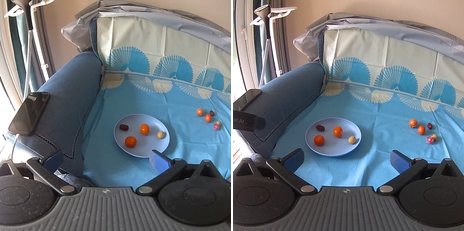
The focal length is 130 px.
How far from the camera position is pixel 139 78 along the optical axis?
76.6 centimetres

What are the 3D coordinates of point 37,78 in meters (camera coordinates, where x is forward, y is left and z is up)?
(0.821, 0.569, 0.278)

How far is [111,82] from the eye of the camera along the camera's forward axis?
2.496 ft

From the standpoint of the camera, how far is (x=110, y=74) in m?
0.766

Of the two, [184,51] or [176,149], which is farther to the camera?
[184,51]

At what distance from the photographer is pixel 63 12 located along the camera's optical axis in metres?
0.706

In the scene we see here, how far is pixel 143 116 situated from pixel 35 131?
39.2cm

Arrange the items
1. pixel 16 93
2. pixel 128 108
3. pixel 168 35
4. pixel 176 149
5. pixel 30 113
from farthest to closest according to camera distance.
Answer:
pixel 16 93, pixel 168 35, pixel 128 108, pixel 176 149, pixel 30 113

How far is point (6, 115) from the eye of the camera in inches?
33.57

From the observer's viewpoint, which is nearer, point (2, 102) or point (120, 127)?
point (120, 127)

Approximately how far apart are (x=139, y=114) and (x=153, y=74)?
37.4 cm

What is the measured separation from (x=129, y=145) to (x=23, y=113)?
13.08 inches

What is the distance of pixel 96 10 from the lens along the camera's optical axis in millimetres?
583

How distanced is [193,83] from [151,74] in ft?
0.996

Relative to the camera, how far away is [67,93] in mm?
412

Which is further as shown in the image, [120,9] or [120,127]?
[120,9]

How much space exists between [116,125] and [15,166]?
16.00 inches

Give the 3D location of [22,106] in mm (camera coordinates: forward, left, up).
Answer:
(309, 266, 28)

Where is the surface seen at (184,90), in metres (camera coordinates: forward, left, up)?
(0.715, -0.419, 0.153)

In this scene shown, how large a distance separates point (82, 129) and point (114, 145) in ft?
0.429

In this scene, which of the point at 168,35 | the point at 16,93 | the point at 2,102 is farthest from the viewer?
the point at 16,93

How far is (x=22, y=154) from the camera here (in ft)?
0.889

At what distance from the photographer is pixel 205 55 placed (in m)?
0.645
